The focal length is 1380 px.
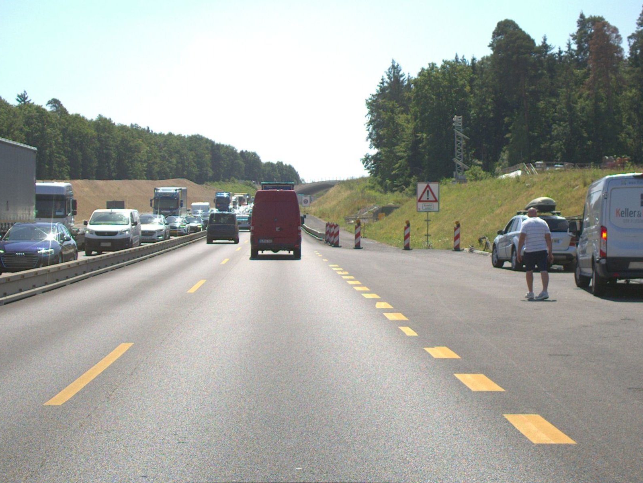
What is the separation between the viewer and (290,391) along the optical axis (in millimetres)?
12506

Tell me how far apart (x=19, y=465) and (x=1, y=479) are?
1.65ft

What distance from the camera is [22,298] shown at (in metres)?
24.7

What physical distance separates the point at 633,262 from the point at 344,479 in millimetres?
20072

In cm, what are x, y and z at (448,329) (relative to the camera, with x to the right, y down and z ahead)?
(181, 124, 1968)

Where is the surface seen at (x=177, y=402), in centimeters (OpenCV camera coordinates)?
(-123, 135, 1166)

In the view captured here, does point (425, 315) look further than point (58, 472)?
Yes

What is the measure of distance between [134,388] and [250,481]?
15.4 feet

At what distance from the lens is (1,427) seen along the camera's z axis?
10.3 meters

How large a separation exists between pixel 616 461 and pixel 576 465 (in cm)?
31

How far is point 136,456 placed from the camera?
8.97m

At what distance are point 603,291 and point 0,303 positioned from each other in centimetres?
1415

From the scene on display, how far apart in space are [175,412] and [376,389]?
236cm

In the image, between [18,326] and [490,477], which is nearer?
[490,477]

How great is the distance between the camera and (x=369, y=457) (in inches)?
350

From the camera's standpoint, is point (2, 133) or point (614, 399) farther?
point (2, 133)

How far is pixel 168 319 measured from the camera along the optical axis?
20813 mm

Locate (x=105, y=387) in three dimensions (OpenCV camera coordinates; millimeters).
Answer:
(-2001, 1344, 12729)

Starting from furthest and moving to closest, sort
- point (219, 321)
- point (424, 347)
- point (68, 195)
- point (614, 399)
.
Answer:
point (68, 195)
point (219, 321)
point (424, 347)
point (614, 399)

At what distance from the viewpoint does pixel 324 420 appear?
1066cm

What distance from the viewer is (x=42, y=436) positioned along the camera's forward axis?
9774 mm

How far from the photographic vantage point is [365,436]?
9.99 meters

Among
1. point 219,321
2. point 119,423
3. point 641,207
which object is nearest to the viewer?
point 119,423
